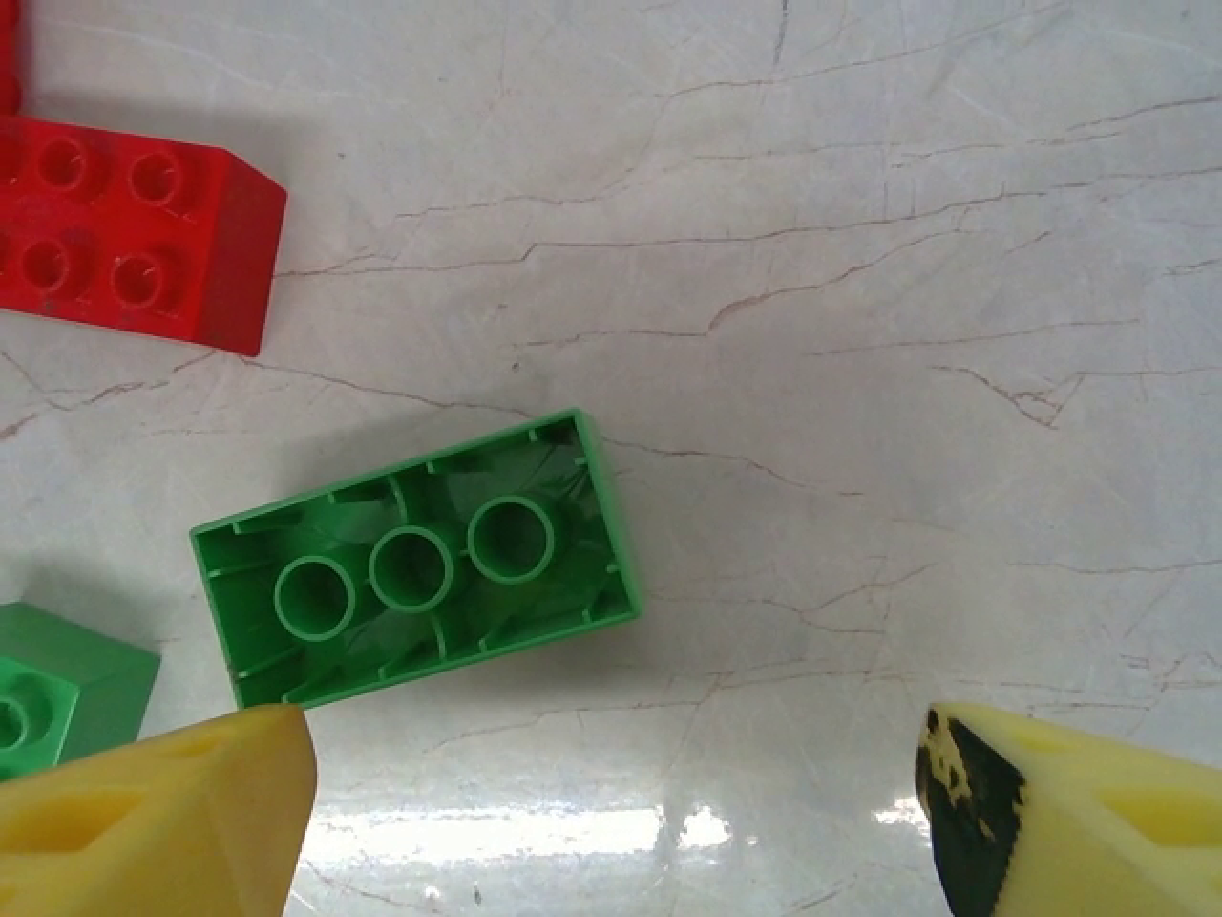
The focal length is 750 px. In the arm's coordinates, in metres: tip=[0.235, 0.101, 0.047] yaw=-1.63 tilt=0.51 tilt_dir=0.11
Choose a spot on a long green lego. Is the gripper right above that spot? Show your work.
Long green lego: at (417, 558)
Going straight down, the gripper lands at: (633, 673)
Offset right in the picture ≈ -0.034 m
Offset up in the picture ≈ 0.021 m
Picture right, in the arm's axes = (cos(yaw), sin(yaw)) = (cos(-1.63), sin(-1.63)) = (-0.059, -0.998)
Picture up, in the arm's axes = (-sin(yaw), cos(yaw)) = (0.998, -0.059)
Move = offset right · picture right + offset up · picture up = -0.034 · (-0.059, -0.998) + 0.021 · (0.998, -0.059) = (0.023, 0.033) m
New position = tip + move = (0.235, 0.101) + (0.023, 0.033) = (0.258, 0.134) m
Length of the move = √(0.023² + 0.033²) = 0.040 m
Lined up (within 0.02 m)? 0.040 ≥ 0.02, so no
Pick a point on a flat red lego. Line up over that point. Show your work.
Flat red lego: at (125, 230)
Going straight down, the gripper lands at: (633, 673)
Offset right in the picture ≈ -0.079 m
Offset up in the picture ≈ 0.073 m
Picture right, in the arm's axes = (cos(yaw), sin(yaw)) = (cos(-1.63), sin(-1.63)) = (-0.059, -0.998)
Picture up, in the arm's axes = (-sin(yaw), cos(yaw)) = (0.998, -0.059)
Move = offset right · picture right + offset up · picture up = -0.079 · (-0.059, -0.998) + 0.073 · (0.998, -0.059) = (0.078, 0.075) m
New position = tip + move = (0.235, 0.101) + (0.078, 0.075) = (0.313, 0.176) m
Length of the move = √(0.078² + 0.075²) = 0.108 m
Lined up before moving (within 0.02 m)? 0.108 ≥ 0.02, so no
